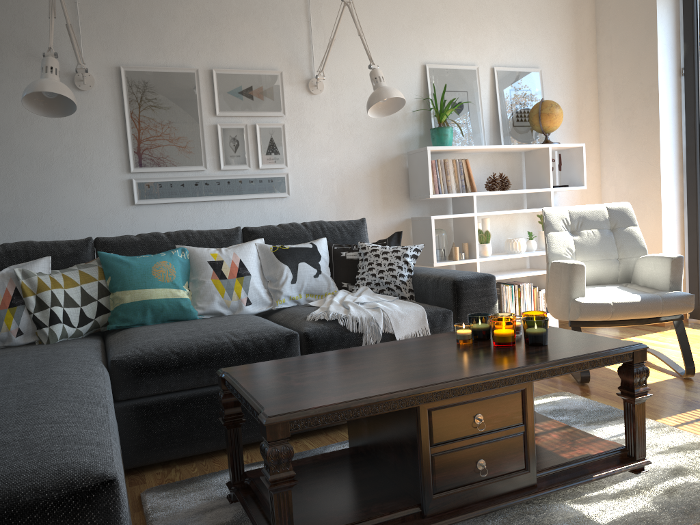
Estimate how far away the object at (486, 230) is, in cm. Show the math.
Edge pixels: (485, 217), (486, 243)
True span ≈ 16.5 cm
Span in the image = sqrt((486 - 485)^2 + (243 - 217)^2) = 26 px
Focal length ≈ 610 px
Depth = focal length * true span / span in the image = 610 * 16.5 / 26 = 387.1 cm
